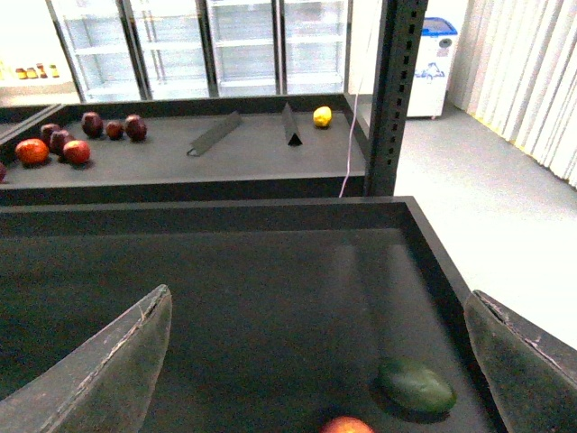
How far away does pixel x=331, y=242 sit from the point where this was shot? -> 77.7 cm
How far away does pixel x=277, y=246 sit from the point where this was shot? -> 76.7 cm
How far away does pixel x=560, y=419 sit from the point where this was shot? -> 7.0 cm
